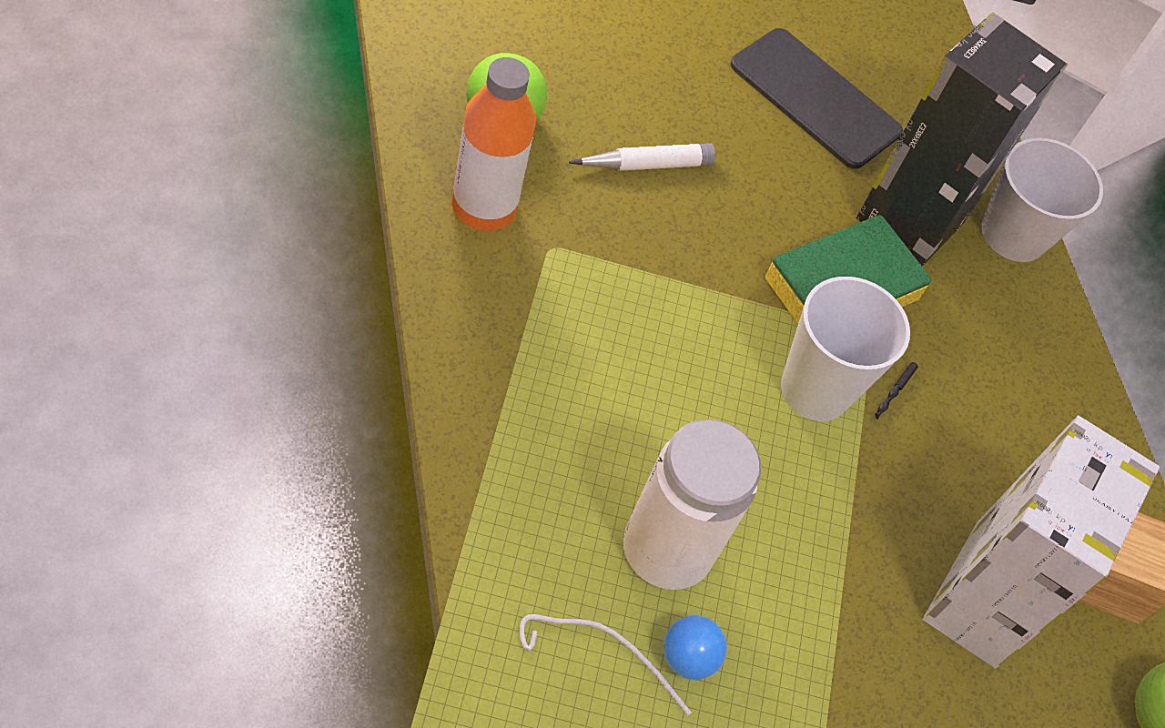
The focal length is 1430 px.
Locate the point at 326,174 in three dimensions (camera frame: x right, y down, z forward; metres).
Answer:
(-0.352, -0.261, 1.962)

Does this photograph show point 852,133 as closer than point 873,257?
No

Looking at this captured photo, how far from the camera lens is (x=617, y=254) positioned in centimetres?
115.4

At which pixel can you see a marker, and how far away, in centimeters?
(653, 157), 119.2 centimeters

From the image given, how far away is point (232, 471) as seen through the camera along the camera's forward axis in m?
1.71

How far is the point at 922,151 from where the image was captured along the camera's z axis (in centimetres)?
112.2

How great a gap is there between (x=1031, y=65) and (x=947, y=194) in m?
0.12

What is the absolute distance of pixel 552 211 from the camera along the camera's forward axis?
3.822 ft

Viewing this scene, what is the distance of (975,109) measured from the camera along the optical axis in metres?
1.06

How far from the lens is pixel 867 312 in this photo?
42.24 inches

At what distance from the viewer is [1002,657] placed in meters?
1.00

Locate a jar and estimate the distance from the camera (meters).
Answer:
(692, 503), 0.898 meters

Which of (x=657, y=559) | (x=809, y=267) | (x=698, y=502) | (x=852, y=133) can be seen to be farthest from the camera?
(x=852, y=133)

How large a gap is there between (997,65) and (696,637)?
1.560 feet

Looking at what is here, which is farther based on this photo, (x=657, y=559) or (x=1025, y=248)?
(x=1025, y=248)

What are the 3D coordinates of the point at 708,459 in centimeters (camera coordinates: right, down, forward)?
(8.0, 6.0, 90.6)

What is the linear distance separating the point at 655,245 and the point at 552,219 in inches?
3.43

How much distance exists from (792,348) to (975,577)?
0.22 m

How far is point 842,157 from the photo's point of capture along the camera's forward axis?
1243mm
